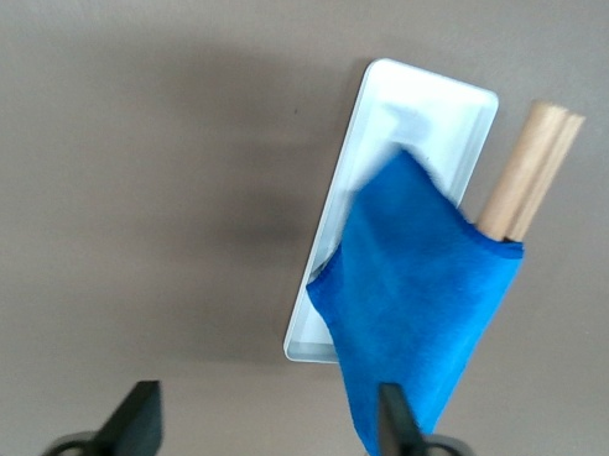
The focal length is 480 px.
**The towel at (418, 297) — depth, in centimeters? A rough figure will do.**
26 cm

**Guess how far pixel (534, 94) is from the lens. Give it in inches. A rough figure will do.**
15 in

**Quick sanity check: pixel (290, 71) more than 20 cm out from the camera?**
yes

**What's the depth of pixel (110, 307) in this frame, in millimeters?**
342 mm

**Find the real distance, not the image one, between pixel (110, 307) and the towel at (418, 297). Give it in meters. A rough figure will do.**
0.22 m

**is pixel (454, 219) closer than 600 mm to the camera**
yes

